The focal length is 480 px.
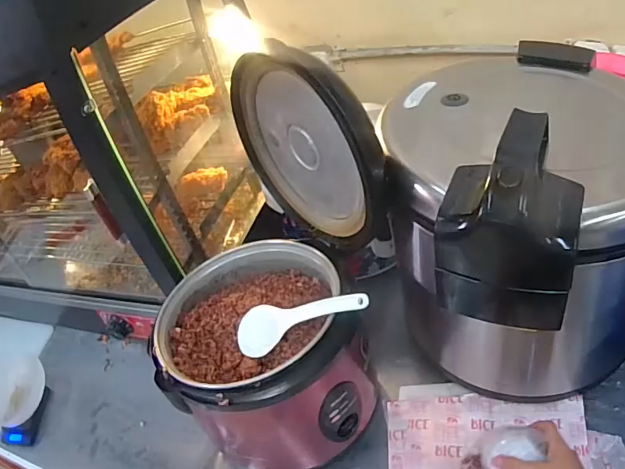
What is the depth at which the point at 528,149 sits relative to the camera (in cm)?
34.7

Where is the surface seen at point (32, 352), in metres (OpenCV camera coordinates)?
(-0.608, 0.214, 0.878)

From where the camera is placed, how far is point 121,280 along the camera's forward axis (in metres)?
0.819

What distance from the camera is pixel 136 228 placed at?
585 mm

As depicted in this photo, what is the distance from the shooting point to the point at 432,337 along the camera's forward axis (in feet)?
2.149

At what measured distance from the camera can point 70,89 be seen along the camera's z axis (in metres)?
0.451

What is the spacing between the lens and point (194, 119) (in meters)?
0.687

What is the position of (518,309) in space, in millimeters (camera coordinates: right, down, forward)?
(221, 79, 484)

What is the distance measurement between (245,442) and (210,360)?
0.124 meters

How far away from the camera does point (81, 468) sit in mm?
678

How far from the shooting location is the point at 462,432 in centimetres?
56.9

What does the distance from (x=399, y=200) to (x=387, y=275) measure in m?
0.321

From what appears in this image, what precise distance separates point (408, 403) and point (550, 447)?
229mm

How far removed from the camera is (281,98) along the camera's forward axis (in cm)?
55.2

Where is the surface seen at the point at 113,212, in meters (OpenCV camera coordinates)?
(-0.250, -0.034, 0.568)
